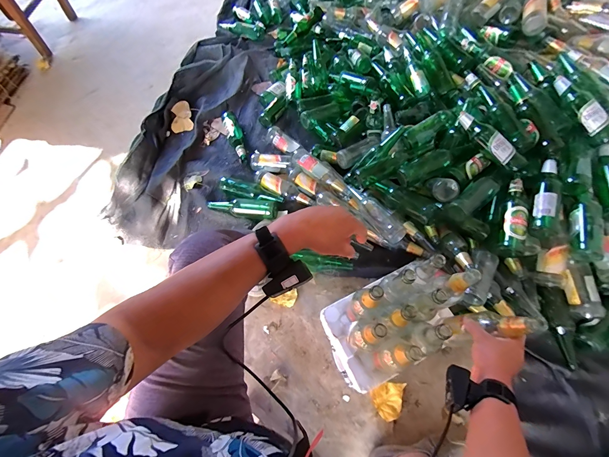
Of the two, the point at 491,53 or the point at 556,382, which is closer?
the point at 556,382

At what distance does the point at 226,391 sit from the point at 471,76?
4.112 ft

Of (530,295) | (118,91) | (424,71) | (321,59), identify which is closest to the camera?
(530,295)

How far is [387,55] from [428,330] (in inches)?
47.40

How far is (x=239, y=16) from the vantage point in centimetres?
177.6

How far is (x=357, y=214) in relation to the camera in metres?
1.034

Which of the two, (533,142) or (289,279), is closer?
(289,279)

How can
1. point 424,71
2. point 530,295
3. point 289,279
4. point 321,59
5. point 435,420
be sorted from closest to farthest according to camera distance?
point 289,279, point 435,420, point 530,295, point 424,71, point 321,59

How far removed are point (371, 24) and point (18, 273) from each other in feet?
6.103

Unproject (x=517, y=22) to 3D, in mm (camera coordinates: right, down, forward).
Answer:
(814, -789, 1092)

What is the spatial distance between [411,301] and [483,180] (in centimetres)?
52.6

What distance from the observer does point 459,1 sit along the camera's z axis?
1198mm

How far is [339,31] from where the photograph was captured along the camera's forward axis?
1537 millimetres

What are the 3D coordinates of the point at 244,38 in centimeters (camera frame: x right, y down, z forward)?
(-35.8, -113.7, 171.3)

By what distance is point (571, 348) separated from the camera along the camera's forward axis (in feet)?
2.752

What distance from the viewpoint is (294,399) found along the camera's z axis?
85.2cm

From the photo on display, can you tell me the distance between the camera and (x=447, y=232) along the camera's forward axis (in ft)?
3.116

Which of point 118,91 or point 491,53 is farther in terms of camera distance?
point 118,91

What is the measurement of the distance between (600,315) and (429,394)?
53.8cm

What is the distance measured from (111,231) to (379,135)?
1.132 m

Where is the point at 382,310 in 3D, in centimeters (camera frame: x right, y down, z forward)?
(18.1, 18.8, 65.8)

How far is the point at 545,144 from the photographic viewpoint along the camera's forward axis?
34.39 inches

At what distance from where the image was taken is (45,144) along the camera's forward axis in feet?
4.588
